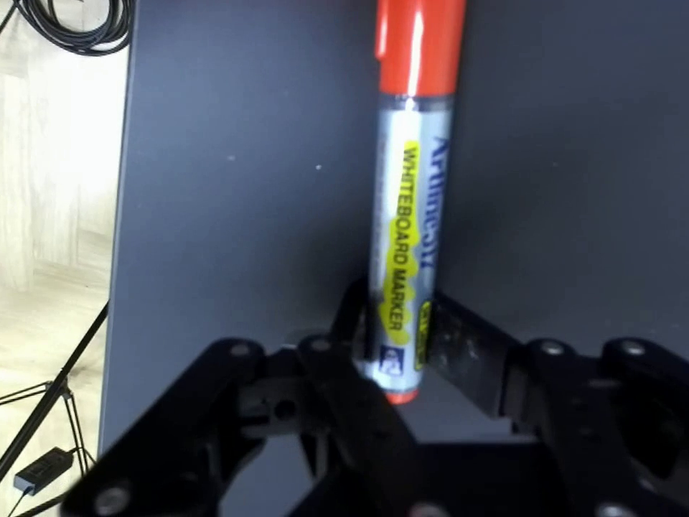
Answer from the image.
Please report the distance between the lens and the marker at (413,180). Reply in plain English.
The marker at (413,180) has a depth from the camera of 13.8 cm.
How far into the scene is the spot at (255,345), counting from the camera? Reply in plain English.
Relative to the camera, the spot at (255,345) sits at a depth of 12.3 cm.
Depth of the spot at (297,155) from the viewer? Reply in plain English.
The spot at (297,155) is at a depth of 14.8 cm.
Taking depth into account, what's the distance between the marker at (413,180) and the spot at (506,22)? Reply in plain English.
The marker at (413,180) and the spot at (506,22) sit about 4.4 cm from each other.
